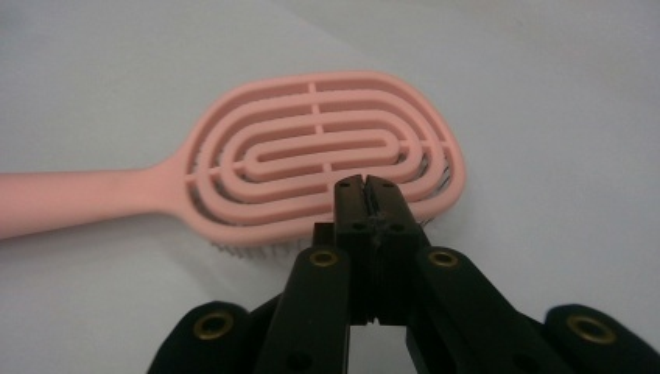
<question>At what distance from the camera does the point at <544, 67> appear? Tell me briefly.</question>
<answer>Somewhere near 0.210 metres.</answer>
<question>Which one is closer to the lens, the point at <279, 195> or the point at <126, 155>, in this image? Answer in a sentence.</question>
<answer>The point at <279, 195> is in front.</answer>
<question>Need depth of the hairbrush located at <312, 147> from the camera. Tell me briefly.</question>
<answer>Estimated at 0.127 metres.</answer>
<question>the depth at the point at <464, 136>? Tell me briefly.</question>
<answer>Somewhere near 0.179 metres.</answer>
